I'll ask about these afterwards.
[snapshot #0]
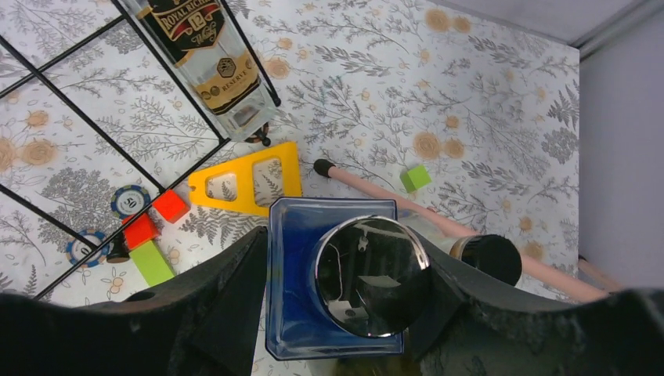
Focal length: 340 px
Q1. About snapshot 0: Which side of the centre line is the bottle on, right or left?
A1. left

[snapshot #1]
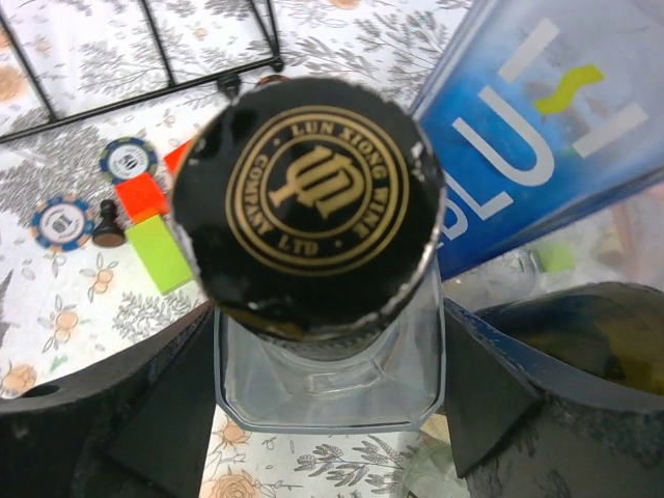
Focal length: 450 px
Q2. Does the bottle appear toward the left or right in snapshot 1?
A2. right

